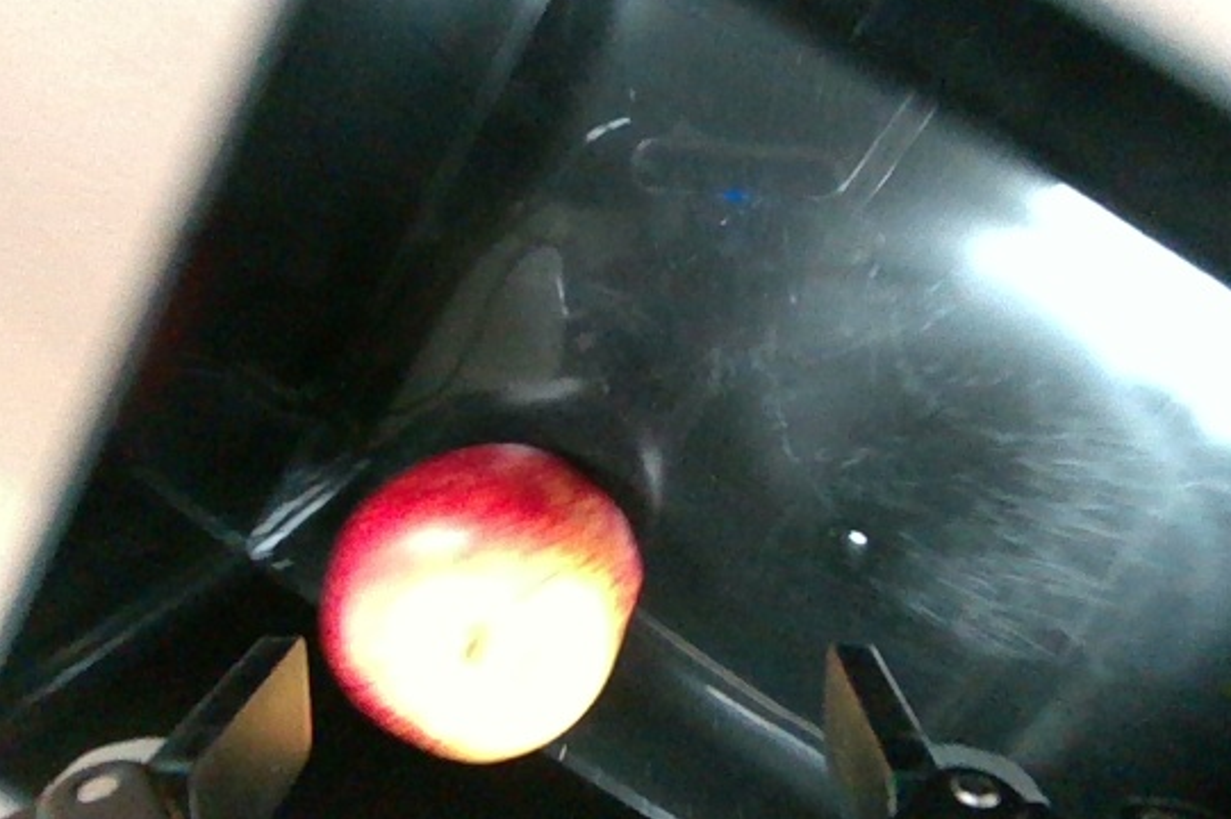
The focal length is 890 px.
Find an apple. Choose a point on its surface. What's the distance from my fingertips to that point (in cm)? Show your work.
Where the fingertips would meet: pixel (566, 691), depth ≈ 16.4 cm
Apple: pixel (483, 599), depth ≈ 20.2 cm
Ahead = object depth - fingertip depth = 20.2 - 16.4 = 3.8 cm
Right of the fingertips ≈ -2.1 cm
Down from the fingertips ≈ -0.7 cm
Total distance = √(ahead² + right² + down²) = √(3.8² + (-2.1)² + (-0.7)²) = 4.4 cm
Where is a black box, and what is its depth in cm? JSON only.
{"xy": [410, 98], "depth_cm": 20.5}
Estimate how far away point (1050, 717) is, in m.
0.255
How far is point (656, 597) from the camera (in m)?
0.267
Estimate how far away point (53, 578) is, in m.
0.187
